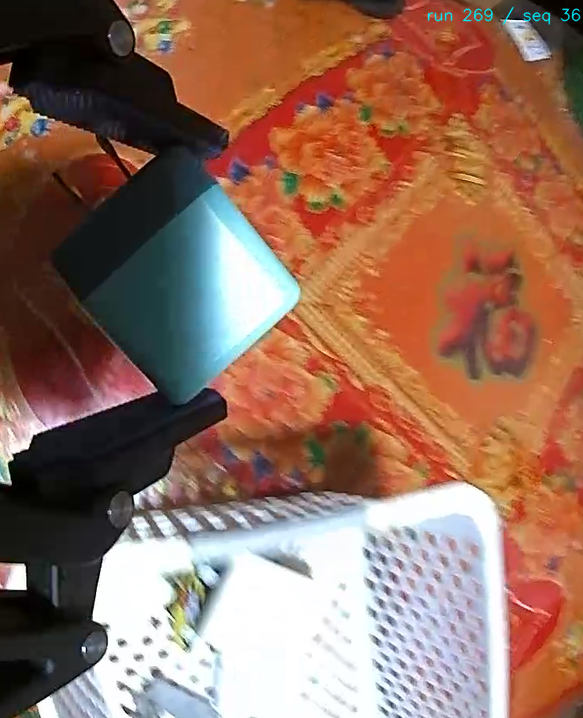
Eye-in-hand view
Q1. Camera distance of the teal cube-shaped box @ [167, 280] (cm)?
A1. That's 10.2 centimetres.

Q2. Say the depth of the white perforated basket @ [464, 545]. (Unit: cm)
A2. About 23.5 centimetres from the camera.

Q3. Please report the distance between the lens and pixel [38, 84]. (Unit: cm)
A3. I'd say 5.9 centimetres.

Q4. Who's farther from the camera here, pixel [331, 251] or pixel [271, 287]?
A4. Pixel [331, 251] lies farther out.

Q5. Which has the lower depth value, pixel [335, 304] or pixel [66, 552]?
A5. Pixel [66, 552].

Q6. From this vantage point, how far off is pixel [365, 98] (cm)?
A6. It's 38.6 centimetres away.

